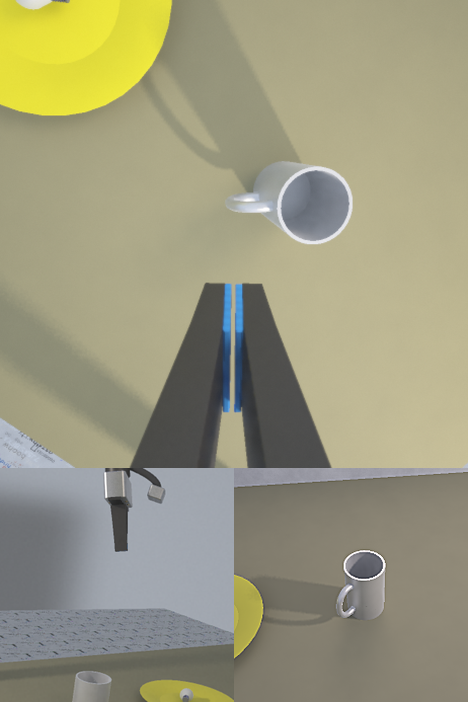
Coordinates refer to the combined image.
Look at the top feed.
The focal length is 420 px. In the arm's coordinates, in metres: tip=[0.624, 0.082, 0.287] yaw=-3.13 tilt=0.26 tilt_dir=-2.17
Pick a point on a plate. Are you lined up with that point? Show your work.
Plate: at (46, 40)
Spot straight below the gripper: (187, 189)
Gap right in the image: about -0.127 m
Gap up in the image: about 0.137 m
Image right, in the arm's axes = (cos(yaw), sin(yaw)) = (cos(-3.13), sin(-3.13)) = (-1.000, -0.012)
Image up, in the arm's axes = (-sin(yaw), cos(yaw)) = (0.012, -1.000)
Move = gap right * image right + gap up * image up = -0.127 * (-1.000, -0.012) + 0.137 * (0.012, -1.000) = (0.129, -0.135) m
Goal = tip + move = (0.624, 0.082) + (0.129, -0.135) = (0.753, -0.053) m
Distance to move = sqrt(0.129^2 + (-0.135)^2) = 0.187 m
Lined up (within 0.02 m)? 0.187 >= 0.02, so no
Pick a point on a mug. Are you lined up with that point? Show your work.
Mug: at (303, 201)
Spot straight below the gripper: (187, 189)
Gap right in the image: about 0.124 m
Gap up in the image: about -0.012 m
Image right, in the arm's axes = (cos(yaw), sin(yaw)) = (cos(-3.13), sin(-3.13)) = (-1.000, -0.012)
Image up, in the arm's axes = (-sin(yaw), cos(yaw)) = (0.012, -1.000)
Move = gap right * image right + gap up * image up = 0.124 * (-1.000, -0.012) + (-0.012) * (0.012, -1.000) = (-0.124, 0.011) m
Goal = tip + move = (0.624, 0.082) + (-0.124, 0.011) = (0.500, 0.093) m
Distance to move = sqrt((-0.124)^2 + 0.011^2) = 0.124 m
Lined up (within 0.02 m)? 0.124 >= 0.02, so no
